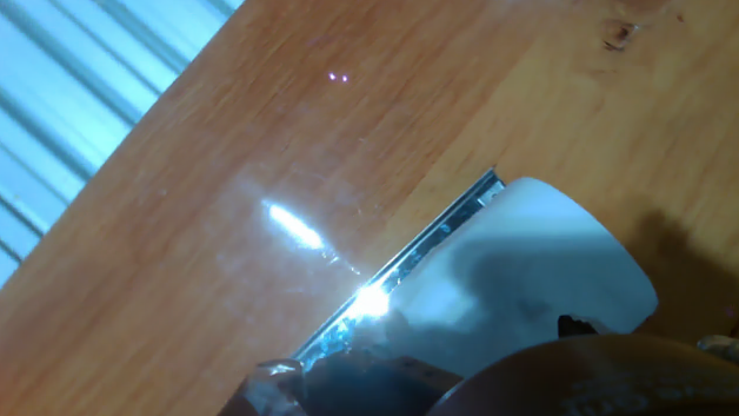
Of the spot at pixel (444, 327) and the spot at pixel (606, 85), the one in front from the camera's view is the spot at pixel (444, 327).
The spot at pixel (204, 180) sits 34.4 cm from the camera.
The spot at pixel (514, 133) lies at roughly 34.6 cm from the camera.
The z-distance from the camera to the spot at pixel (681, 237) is 34.1 cm.
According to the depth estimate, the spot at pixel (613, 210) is 34.2 cm from the camera.
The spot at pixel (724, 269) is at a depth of 34.0 cm.
